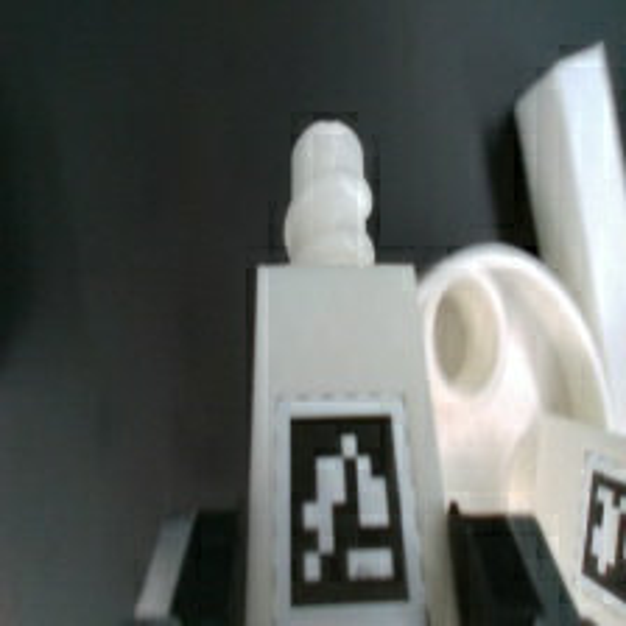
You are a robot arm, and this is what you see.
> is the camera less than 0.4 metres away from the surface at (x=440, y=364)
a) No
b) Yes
b) Yes
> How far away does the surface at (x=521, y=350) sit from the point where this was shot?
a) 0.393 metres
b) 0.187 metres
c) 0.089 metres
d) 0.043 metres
b) 0.187 metres
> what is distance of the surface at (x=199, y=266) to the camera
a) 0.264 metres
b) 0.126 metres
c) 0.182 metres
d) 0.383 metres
c) 0.182 metres
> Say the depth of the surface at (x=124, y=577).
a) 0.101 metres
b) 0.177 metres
b) 0.177 metres
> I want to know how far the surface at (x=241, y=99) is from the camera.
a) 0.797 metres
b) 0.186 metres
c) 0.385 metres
b) 0.186 metres
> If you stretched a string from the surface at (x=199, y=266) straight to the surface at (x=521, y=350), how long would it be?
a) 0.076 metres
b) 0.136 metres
b) 0.136 metres
